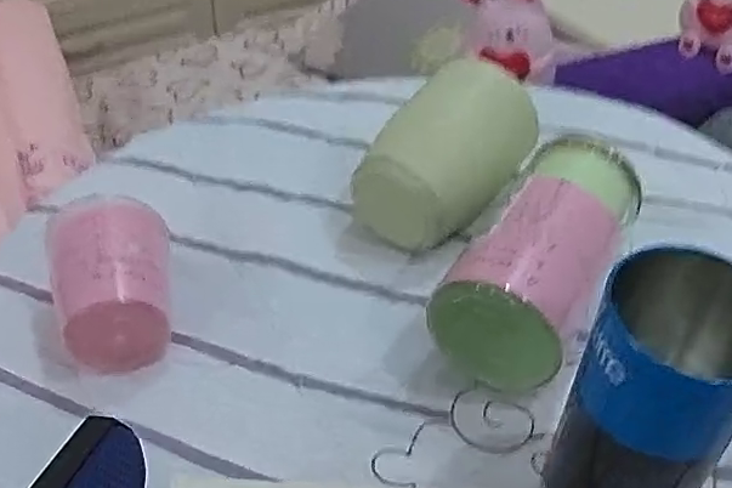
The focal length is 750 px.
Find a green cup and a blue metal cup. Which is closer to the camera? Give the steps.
Green cup: at (459, 140), depth ~ 40.8 cm
Blue metal cup: at (688, 338), depth ~ 26.7 cm
Comparison: 26.7 < 40.8
Closer to the camera: blue metal cup
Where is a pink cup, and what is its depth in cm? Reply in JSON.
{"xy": [108, 249], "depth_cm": 33.2}
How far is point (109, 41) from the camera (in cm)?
185.3
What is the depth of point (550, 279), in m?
0.320
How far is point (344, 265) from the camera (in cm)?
40.7
